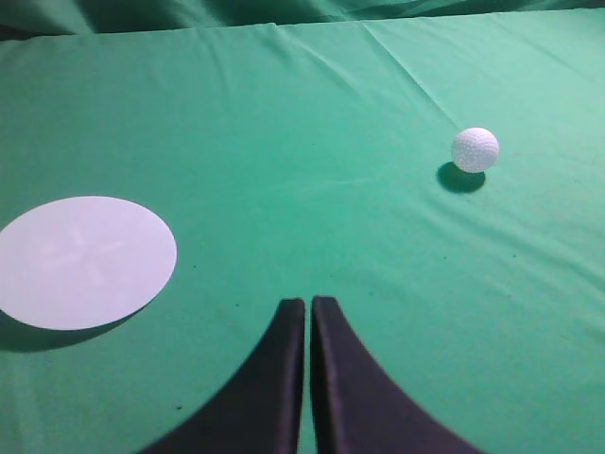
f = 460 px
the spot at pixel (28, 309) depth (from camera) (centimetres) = 28
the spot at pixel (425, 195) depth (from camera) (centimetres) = 40
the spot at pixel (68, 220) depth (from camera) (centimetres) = 34
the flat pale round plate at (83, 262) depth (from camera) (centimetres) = 31
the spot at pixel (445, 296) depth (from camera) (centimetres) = 32
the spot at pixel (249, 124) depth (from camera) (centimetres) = 47
